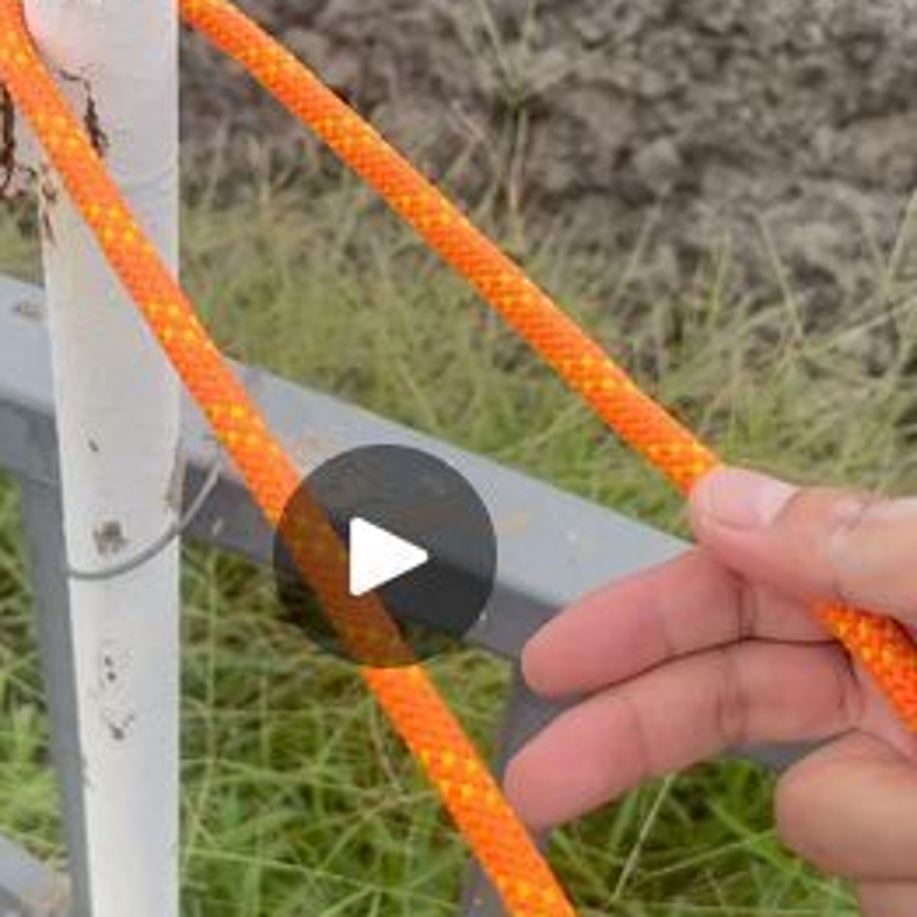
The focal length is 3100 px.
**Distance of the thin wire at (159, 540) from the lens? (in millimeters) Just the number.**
1103

